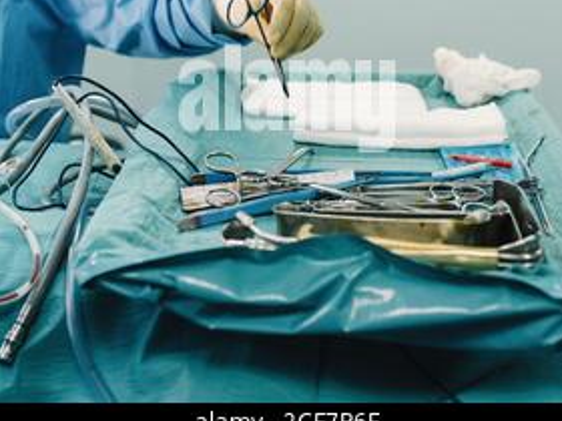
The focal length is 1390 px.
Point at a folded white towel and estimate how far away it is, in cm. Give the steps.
Position in the image: (374, 117)
Edge pixels: (243, 101), (506, 131)
Apparent size = sqrt((506 - 243)^2 + (131 - 101)^2) = 265 px
Physical size: about 32.4 cm
Distance from the camera = focal length * physical size / apparent size = 1390 * 32.4 / 265 = 169.9 cm
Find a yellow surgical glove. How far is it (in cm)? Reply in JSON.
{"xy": [279, 17], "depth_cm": 159.4}
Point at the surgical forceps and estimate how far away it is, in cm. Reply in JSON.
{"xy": [255, 15], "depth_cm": 162.2}
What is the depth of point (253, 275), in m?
1.270
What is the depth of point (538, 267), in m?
1.269
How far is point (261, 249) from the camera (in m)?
1.280
